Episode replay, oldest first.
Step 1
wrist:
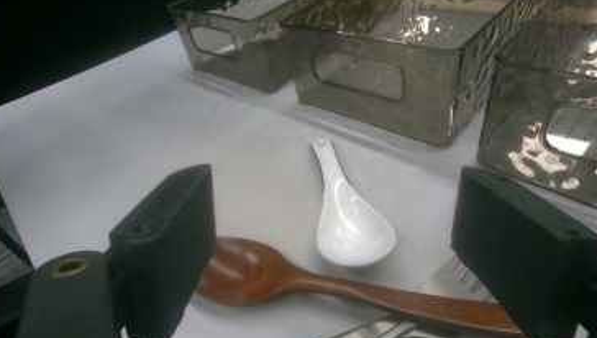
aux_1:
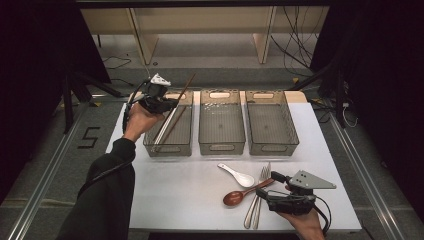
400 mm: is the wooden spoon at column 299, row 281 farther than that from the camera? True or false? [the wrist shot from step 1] False.
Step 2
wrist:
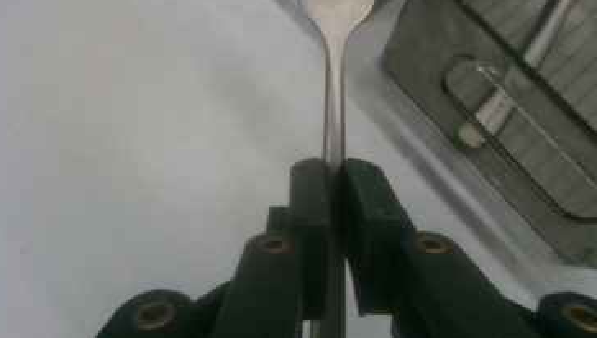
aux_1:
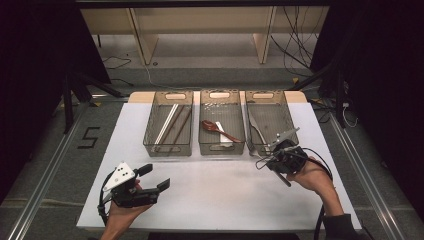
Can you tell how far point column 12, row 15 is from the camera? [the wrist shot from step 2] 201 mm.
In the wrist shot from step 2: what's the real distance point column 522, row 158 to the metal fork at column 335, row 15 154 mm.
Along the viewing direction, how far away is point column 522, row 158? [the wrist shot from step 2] 187 mm.
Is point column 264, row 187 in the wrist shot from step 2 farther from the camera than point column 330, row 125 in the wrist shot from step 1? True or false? False.
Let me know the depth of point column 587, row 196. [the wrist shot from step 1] 194 mm.
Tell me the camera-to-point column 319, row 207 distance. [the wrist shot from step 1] 239 mm.
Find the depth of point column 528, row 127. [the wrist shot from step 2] 190 mm.
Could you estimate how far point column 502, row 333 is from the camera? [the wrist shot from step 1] 148 mm.
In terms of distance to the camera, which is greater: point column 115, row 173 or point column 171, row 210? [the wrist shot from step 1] Point column 115, row 173.
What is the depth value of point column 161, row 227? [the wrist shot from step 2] 182 mm.
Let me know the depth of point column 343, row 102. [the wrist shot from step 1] 297 mm.
